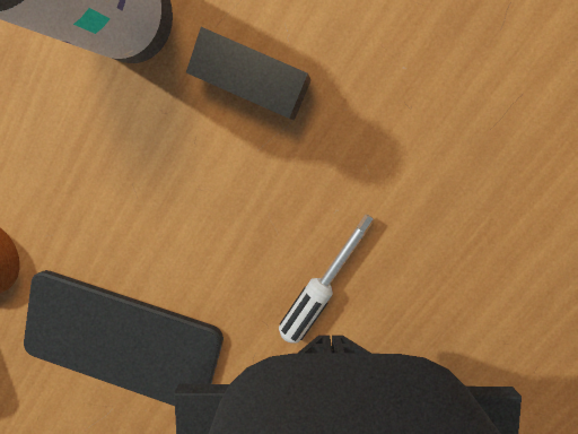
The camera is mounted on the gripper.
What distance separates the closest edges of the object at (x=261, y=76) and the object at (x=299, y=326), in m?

0.072 m

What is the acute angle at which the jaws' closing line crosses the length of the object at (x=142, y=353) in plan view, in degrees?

17°

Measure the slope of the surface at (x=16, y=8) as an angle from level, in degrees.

89°

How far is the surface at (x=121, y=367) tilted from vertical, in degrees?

90°

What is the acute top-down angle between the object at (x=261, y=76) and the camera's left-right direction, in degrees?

23°

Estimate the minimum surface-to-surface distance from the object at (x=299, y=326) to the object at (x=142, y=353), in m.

0.044 m

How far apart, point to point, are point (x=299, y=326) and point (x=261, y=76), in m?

0.153 m

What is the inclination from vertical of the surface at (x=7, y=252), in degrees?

0°

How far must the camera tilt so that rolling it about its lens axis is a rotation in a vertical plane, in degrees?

76°

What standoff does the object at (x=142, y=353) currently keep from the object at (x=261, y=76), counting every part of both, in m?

0.152 m

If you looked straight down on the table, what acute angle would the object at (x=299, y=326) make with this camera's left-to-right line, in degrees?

59°

